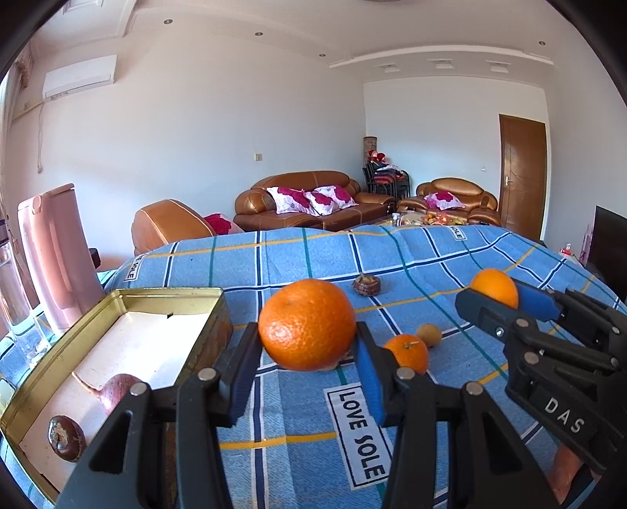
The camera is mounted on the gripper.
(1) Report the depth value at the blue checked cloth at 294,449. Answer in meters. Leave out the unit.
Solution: 0.13
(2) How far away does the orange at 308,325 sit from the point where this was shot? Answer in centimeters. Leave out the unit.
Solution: 10
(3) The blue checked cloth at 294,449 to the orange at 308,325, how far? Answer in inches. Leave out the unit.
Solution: 4
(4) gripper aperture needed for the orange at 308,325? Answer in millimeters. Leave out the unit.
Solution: 45
